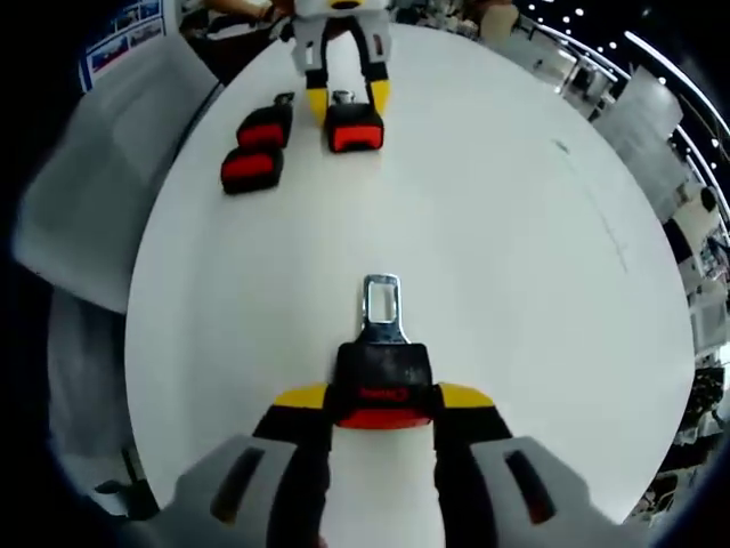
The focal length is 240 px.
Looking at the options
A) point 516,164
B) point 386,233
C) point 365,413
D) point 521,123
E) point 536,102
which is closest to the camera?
point 365,413

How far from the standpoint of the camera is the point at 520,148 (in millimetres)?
257

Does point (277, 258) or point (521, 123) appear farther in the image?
point (521, 123)

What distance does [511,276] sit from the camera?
0.170 meters

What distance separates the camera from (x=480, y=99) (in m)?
0.316

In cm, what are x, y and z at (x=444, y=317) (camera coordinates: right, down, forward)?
(4.7, 2.6, 15.2)

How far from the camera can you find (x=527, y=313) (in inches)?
6.28

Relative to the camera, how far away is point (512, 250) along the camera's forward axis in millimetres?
181

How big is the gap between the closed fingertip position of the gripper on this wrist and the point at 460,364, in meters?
0.055

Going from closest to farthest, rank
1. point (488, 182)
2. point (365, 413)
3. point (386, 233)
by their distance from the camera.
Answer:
point (365, 413) < point (386, 233) < point (488, 182)

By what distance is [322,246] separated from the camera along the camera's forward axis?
6.48 inches

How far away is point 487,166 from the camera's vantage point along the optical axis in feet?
0.734

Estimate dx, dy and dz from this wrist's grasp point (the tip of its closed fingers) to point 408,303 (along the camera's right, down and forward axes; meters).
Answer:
(0.019, -0.046, 0.029)

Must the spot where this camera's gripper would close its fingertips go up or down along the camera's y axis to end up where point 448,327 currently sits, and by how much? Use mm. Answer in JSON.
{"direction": "up", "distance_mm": 30}

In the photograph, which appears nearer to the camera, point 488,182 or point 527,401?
point 527,401

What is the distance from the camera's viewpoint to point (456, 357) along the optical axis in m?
0.143

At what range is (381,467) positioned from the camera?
112mm

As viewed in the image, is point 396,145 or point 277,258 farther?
point 396,145

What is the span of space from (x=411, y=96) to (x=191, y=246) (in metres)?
0.340

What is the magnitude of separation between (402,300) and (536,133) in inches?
16.33

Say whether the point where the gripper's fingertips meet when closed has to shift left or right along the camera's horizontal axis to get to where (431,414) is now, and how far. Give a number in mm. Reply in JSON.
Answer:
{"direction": "right", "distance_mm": 23}

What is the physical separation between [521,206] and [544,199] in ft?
0.170

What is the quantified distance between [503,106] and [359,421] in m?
0.523

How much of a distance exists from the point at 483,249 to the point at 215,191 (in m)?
0.241

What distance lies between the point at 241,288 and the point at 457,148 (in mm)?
252

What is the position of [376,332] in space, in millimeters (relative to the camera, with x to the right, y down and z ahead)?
(2, 31, 138)

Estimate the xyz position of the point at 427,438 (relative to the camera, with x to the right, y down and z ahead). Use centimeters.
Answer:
(3.3, 9.7, 12.1)
